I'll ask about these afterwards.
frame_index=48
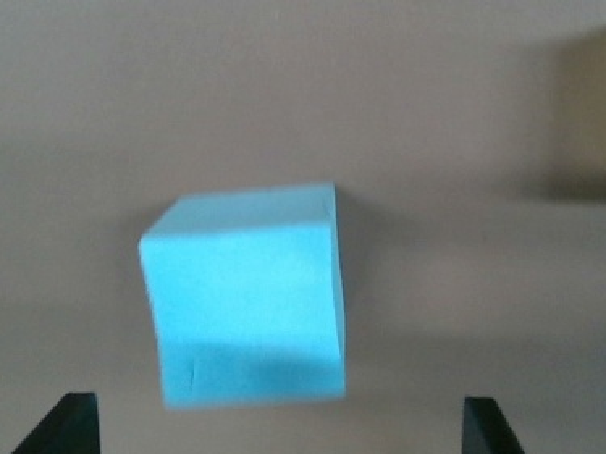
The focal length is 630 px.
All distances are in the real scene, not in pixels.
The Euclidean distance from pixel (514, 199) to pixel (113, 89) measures 0.164 metres.
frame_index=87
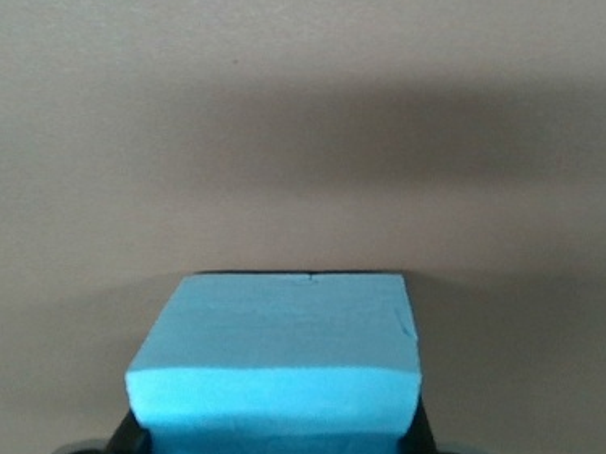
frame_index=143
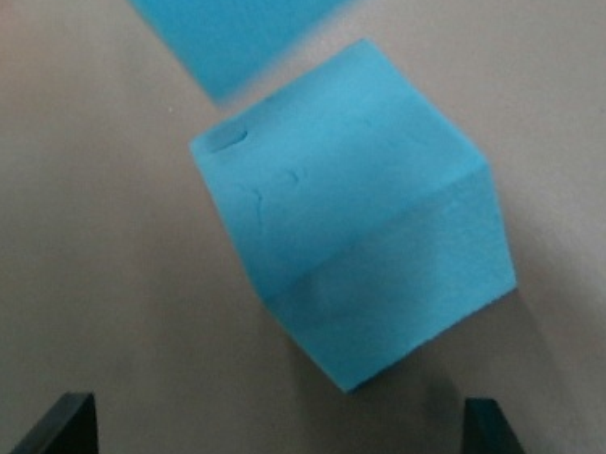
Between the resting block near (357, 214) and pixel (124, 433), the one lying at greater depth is pixel (124, 433).
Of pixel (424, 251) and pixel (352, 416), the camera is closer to pixel (424, 251).
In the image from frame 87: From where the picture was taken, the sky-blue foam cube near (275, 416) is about 0.128 metres away.
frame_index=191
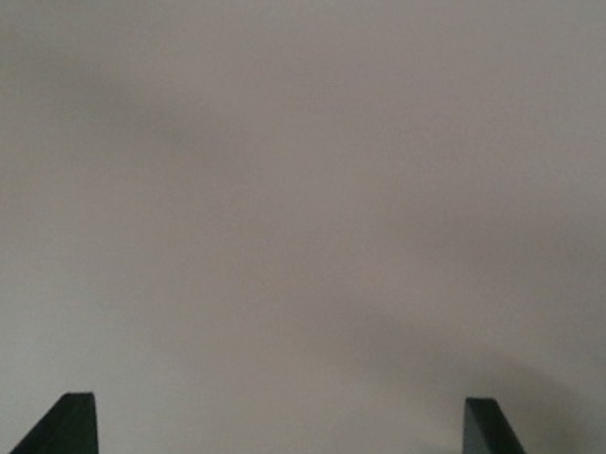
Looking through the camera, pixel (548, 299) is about 0.381 metres away.
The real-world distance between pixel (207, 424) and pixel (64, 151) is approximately 0.223 metres.
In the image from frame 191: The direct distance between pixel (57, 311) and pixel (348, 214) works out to 0.237 metres.
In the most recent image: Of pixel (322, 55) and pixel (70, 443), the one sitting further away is pixel (322, 55).
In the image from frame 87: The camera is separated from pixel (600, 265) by 0.187 metres.
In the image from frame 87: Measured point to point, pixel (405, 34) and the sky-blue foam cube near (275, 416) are 0.105 metres apart.
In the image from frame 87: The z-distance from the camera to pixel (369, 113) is 0.177 metres.
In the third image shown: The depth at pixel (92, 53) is 0.342 metres.
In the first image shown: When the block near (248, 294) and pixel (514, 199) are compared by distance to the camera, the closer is the block near (248, 294).
